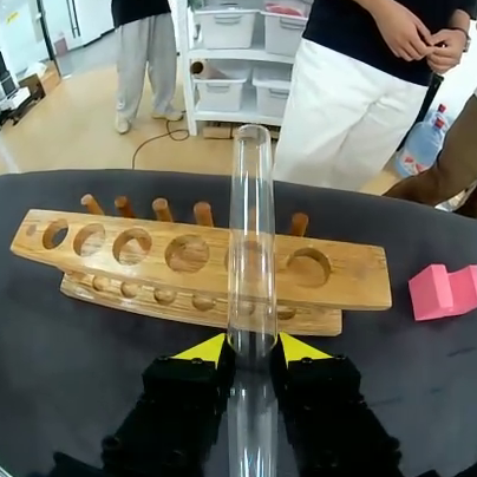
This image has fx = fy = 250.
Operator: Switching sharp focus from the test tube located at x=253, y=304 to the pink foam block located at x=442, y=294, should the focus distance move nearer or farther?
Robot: farther
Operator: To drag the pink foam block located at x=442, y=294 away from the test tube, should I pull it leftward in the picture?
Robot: no
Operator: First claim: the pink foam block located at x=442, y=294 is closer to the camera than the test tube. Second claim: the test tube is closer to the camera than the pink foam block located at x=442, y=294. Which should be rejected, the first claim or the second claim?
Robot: the first claim
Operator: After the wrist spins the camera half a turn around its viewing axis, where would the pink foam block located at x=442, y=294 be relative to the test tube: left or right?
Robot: left
